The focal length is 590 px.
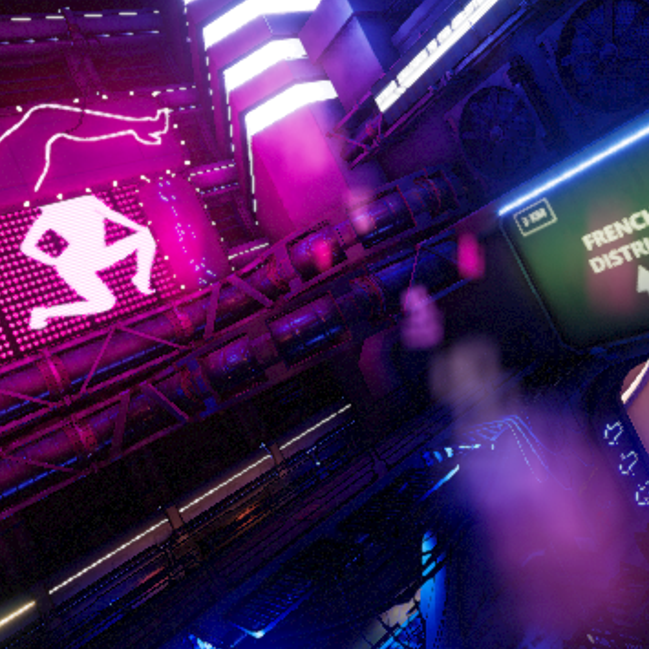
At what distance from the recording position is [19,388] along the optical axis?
74.4 feet

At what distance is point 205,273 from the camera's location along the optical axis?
28102 millimetres

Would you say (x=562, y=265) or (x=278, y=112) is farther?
(x=278, y=112)

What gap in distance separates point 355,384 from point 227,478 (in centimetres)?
728

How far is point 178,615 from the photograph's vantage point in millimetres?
15816

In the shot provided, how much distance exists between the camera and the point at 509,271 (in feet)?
69.7

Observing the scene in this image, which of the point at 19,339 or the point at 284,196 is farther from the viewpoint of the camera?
the point at 284,196

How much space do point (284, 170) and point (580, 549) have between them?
21275 millimetres

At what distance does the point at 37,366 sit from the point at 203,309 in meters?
6.50

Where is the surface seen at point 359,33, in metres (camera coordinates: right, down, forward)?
(1.60, -13.13, 24.91)

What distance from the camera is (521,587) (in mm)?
24792

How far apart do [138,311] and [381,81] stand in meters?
14.4

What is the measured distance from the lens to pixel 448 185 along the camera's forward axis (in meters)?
23.1

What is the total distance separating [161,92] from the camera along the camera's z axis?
30.1 meters

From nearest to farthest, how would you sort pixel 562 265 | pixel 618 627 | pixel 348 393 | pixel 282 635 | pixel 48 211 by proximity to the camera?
1. pixel 618 627
2. pixel 282 635
3. pixel 562 265
4. pixel 48 211
5. pixel 348 393

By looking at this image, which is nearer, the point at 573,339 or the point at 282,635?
the point at 282,635

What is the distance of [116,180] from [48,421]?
10.7 m

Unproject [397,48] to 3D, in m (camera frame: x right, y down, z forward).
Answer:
(3.40, -12.77, 25.39)

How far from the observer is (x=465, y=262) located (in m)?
22.3

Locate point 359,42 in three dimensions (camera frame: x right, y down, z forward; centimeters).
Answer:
(162, -1282, 2514)

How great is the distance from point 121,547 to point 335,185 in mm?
17637

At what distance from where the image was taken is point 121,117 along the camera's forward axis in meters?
27.8

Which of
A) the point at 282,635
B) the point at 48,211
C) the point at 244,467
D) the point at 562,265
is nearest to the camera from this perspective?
the point at 282,635
